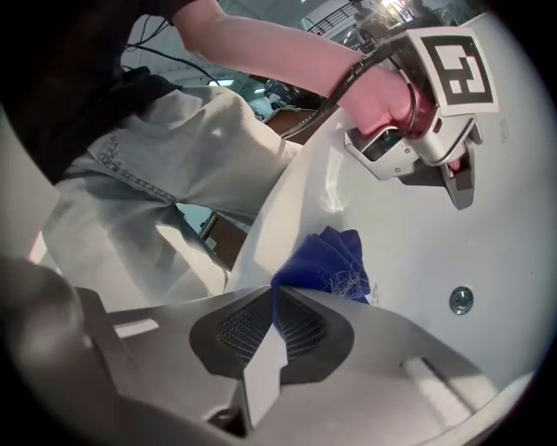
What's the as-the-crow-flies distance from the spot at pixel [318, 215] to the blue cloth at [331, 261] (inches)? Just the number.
2.8
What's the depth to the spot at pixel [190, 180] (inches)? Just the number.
6.2
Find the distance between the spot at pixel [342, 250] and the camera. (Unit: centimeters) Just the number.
11.6
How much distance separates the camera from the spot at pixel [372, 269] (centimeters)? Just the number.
16.5
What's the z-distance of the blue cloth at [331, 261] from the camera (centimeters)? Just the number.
10.8
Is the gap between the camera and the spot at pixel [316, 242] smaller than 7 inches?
Yes
